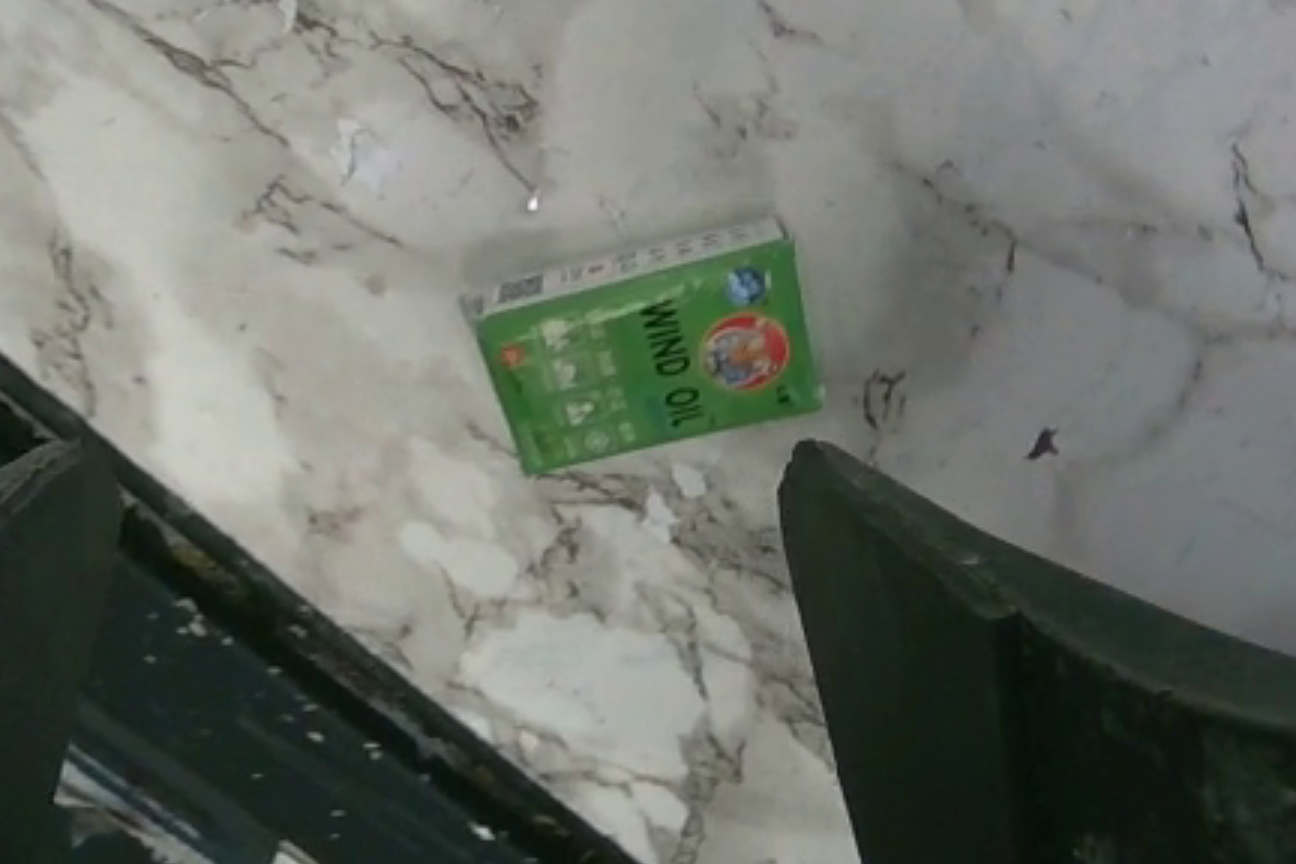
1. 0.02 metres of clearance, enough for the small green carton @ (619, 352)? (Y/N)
N
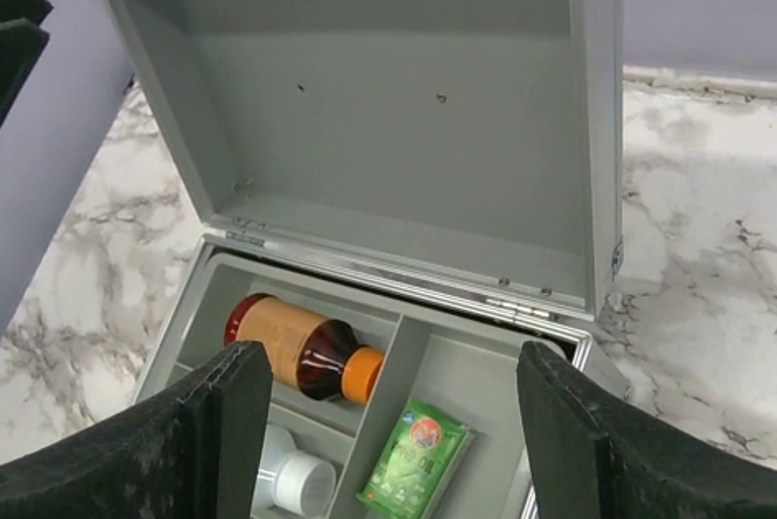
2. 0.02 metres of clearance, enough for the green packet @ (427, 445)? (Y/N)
N
